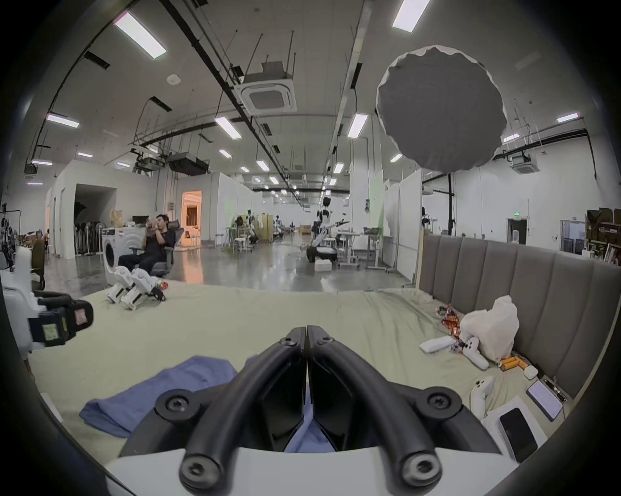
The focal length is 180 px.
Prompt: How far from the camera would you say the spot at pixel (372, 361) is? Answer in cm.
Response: 43.9 cm

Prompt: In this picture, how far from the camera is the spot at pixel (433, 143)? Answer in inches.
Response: 33.5 in

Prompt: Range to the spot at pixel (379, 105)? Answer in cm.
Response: 85.0 cm

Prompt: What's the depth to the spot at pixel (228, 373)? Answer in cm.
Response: 35.9 cm

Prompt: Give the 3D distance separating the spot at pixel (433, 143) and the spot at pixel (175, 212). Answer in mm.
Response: 8300 mm

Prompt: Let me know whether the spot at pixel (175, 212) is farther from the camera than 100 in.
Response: yes

